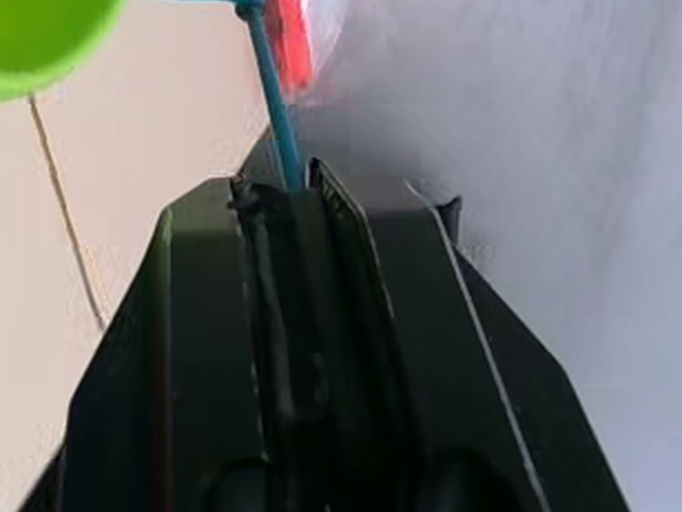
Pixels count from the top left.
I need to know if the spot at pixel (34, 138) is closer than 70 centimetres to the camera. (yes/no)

yes

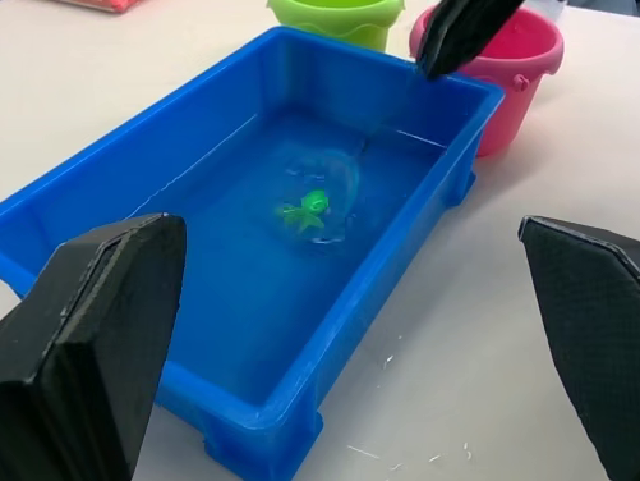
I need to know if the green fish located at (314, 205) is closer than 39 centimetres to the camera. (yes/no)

yes

